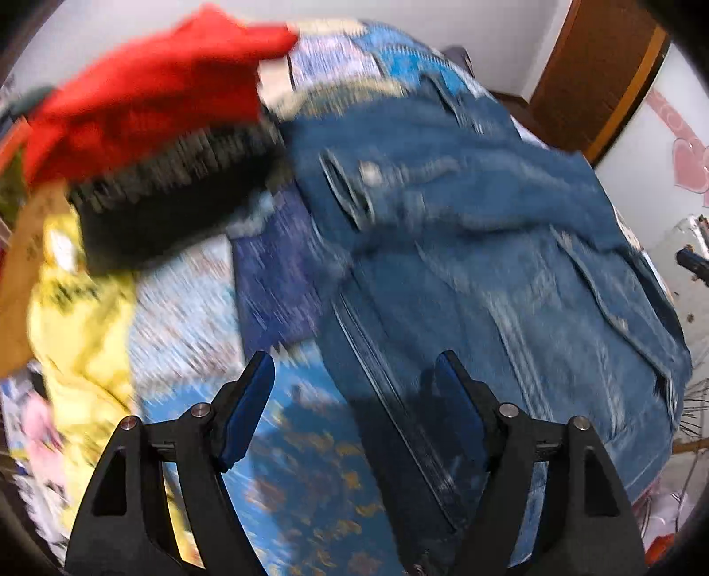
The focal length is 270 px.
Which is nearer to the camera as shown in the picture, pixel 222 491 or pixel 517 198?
pixel 222 491

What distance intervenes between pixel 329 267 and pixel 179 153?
6.43 inches

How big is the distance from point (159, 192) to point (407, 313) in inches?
9.47

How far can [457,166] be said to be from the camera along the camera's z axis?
0.231m

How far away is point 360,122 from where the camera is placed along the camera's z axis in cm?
25.8

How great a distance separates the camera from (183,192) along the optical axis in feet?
0.703

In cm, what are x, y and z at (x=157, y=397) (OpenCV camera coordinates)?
(-15.9, 9.1, 16.4)

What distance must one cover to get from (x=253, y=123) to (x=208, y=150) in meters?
0.046

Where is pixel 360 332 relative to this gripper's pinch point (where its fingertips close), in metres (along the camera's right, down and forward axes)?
(0.003, -0.008, 0.025)

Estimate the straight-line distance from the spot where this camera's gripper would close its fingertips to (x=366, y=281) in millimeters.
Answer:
56

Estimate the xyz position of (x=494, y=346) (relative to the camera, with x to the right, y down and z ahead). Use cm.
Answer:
(7.7, 3.4, 13.4)

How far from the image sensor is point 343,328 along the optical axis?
159 millimetres

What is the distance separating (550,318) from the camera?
5.62 inches

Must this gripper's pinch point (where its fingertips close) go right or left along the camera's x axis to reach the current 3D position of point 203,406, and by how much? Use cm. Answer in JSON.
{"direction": "left", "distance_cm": 4.8}

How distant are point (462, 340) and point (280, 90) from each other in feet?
1.589

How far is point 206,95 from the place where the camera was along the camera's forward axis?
5.56 inches

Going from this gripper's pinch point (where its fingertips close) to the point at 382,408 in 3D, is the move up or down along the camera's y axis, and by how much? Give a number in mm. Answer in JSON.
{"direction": "down", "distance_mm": 33}

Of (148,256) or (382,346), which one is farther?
(148,256)

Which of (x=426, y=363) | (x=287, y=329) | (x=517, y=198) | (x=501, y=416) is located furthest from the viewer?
(x=517, y=198)

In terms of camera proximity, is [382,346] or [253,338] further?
[253,338]

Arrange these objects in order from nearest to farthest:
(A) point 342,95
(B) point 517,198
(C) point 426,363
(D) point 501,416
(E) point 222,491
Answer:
(E) point 222,491 < (D) point 501,416 < (C) point 426,363 < (B) point 517,198 < (A) point 342,95

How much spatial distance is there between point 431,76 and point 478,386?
0.389 meters

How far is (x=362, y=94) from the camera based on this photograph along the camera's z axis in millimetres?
303

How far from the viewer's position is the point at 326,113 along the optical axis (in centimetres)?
30.3

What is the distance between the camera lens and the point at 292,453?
0.165 metres

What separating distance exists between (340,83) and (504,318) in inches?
14.57

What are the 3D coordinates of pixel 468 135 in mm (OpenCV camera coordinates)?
(129, -172, 260)
